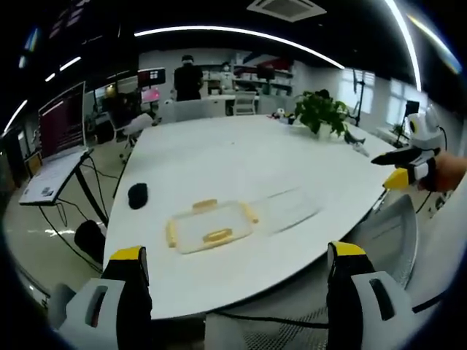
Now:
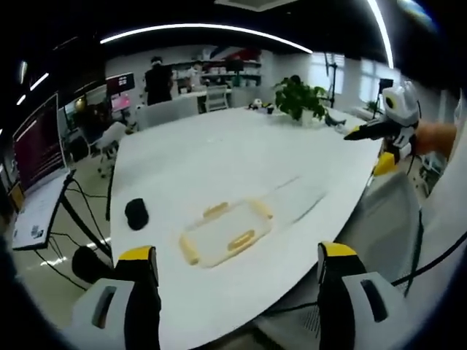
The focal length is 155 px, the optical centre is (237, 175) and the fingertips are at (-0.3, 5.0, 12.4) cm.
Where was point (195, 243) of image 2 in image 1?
[178, 230]
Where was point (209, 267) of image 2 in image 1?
[183, 254]
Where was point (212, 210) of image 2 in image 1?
[201, 203]
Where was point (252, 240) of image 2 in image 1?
[230, 238]
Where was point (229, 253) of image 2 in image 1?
[204, 245]
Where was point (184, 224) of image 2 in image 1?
[175, 212]
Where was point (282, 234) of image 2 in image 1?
[264, 239]
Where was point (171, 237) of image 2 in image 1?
[161, 220]
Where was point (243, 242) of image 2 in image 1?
[219, 237]
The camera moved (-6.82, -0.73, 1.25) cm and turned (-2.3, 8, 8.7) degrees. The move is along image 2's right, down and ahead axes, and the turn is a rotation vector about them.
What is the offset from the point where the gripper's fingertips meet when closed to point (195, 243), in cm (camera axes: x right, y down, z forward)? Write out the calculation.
Match in image 1: (178, 230)
Lens distortion: small
Corrected for the turn = (178, 230) rotated by (2.3, -8, -8.7) degrees = (162, 237)
Shift in x = 162 - 195 = -33 px
Pixels from centre = 162 - 237 = -75 px
Depth = (focal length * move right - pixels from centre * move ahead) / shift = (155 * (-6.82) - (-75) * 1.25) / (-33) = (-1057.1 - (-93.75)) / (-33) = -963.35 / (-33) = 29.2 cm
Right of the camera ≈ -8.7 cm
Down from the camera ≈ 14.2 cm
Offset = (right, down, depth) - fingertips = (-8.7, 14.2, 29.2) - (-0.3, 5.0, 12.4) = (-8.4, 9.2, 16.8) cm
Would closing now pinch that exact spot? no
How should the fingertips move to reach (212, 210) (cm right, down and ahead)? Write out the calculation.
Match in image 1: (201, 203)
Lens distortion: small
Corrected for the turn = (201, 203) rotated by (2.3, -8, -8.7) degrees = (182, 205)
Shift in x = 182 - 212 = -30 px
Pixels from centre = 182 - 237 = -55 px
Depth = (focal length * move right - pixels from centre * move ahead) / shift = (155 * (-6.82) - (-55) * 1.25) / (-30) = (-1057.1 - (-68.75)) / (-30) = -988.35 / (-30) = 32.9 cm
Right of the camera ≈ -5.4 cm
Down from the camera ≈ 7.6 cm
Offset = (right, down, depth) - fingertips = (-5.4, 7.6, 32.9) - (-0.3, 5.0, 12.4) = (-5.1, 2.6, 20.5) cm
Would closing now pinch that exact spot? no
